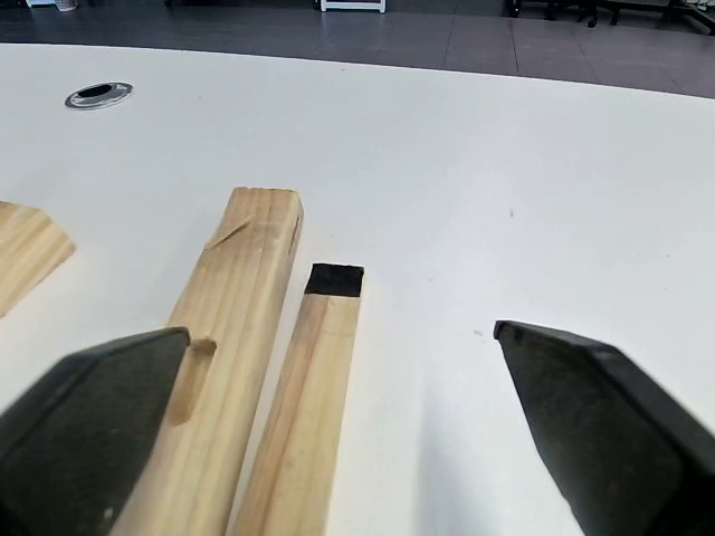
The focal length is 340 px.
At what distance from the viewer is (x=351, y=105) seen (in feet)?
0.956

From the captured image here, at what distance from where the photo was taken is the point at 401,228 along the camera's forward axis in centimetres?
20.0

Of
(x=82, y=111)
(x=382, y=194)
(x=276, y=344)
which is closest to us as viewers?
(x=276, y=344)

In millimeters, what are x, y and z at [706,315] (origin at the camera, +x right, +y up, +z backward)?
(167, -10, -158)

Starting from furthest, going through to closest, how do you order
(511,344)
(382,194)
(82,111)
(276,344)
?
(82,111) > (382,194) > (276,344) > (511,344)

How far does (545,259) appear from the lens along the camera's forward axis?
18.4 cm

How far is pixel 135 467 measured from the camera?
7.4 cm

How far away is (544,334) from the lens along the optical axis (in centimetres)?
7.8

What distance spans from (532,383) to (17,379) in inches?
7.81

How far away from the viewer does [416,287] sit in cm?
17.3

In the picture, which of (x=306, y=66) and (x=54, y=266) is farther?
(x=306, y=66)

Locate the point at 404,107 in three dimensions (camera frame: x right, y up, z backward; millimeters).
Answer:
(43, 157, -287)

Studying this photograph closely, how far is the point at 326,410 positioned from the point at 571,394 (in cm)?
7.5

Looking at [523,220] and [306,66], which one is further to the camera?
[306,66]

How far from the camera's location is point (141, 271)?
0.588 ft

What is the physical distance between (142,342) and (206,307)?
2.19 inches

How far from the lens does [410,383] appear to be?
14.1 cm

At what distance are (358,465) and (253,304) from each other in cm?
7.2

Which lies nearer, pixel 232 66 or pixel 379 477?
pixel 379 477

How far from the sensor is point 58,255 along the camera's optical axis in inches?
7.17

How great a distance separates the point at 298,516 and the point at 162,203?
0.198 meters

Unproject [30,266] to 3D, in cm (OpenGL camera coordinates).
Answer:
(-16.4, 1.4, -17.1)

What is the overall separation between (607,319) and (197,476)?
180 mm
